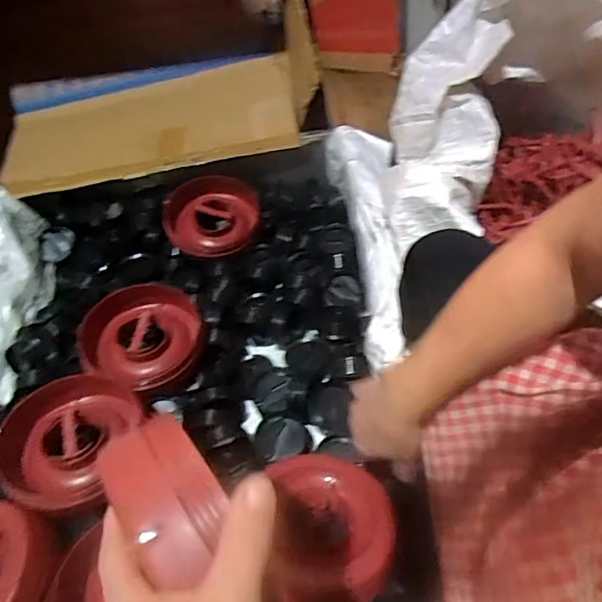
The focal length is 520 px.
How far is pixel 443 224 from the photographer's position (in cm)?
65.5

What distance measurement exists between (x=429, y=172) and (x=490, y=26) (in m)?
0.23

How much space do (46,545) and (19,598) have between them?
0.05 metres

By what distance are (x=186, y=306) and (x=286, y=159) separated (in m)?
0.36

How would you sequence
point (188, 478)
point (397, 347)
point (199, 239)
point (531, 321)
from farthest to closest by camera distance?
point (199, 239) → point (397, 347) → point (531, 321) → point (188, 478)

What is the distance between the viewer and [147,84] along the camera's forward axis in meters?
1.02

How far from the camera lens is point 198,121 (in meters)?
0.98

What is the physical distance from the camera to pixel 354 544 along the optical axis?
493mm

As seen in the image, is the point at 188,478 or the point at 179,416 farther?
the point at 179,416

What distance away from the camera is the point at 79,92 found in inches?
40.49

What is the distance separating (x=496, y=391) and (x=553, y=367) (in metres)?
0.05

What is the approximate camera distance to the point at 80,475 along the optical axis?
587mm

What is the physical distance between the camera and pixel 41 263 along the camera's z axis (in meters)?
0.91

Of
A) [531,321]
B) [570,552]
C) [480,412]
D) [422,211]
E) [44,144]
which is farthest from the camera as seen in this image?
[44,144]

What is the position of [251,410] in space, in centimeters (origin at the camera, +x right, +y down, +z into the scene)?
(-6.9, 15.3, 72.5)

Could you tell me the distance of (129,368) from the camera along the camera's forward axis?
695mm

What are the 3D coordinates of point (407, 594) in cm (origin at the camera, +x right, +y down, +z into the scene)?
(10.5, 29.0, 51.4)

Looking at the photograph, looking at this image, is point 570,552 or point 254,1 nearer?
point 570,552

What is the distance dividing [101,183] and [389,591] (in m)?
0.78

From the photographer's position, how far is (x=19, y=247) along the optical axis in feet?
2.90

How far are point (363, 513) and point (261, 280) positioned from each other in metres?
0.44

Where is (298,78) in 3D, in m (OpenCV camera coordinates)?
(-0.005, -0.413, 0.963)

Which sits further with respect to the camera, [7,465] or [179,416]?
[179,416]
